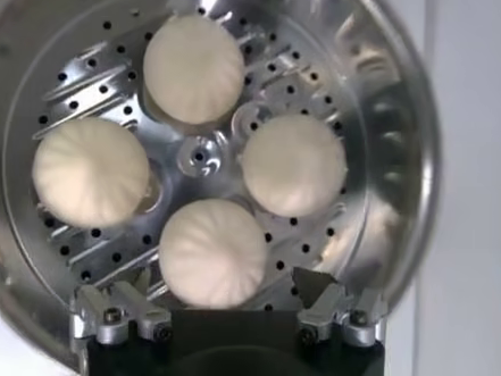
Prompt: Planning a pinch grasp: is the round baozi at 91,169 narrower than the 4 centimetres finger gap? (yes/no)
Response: no

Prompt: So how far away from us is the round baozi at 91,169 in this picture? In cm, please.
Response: 23.2 centimetres

